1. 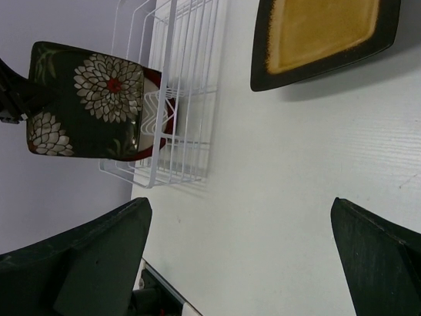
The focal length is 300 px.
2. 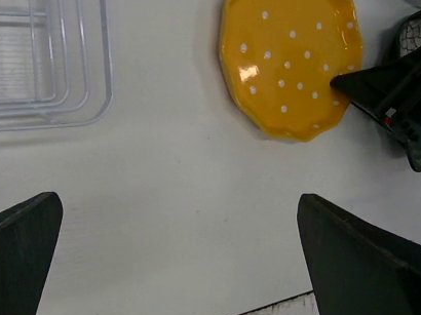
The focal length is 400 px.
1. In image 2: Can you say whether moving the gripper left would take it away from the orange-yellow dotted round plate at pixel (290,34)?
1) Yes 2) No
1
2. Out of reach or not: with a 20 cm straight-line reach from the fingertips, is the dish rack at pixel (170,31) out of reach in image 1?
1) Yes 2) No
1
